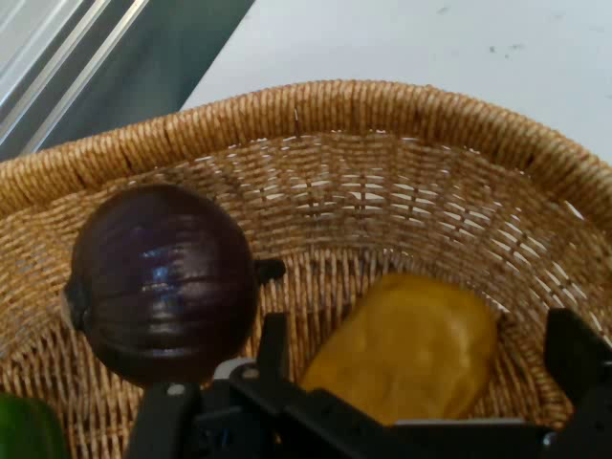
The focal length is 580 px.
ok so point (243,105) and point (259,255), which one is further away from the camera in this shot point (259,255)
What's the range from the camera to point (224,155)? In cm, please. Round it. Digits only. 24
i need the depth for point (521,265)
In cm, please. Round it. Digits only. 23
depth of point (251,149)
In cm, please. Round it. Digits only. 24
the depth at point (332,174)? In cm, please. Round it. Digits only. 25
What is the depth value of point (564,235)? In cm, please. Round it. Digits only. 21
Work out how far point (564,235) is from point (332,174). In cm, please. Round it. Digits only. 10
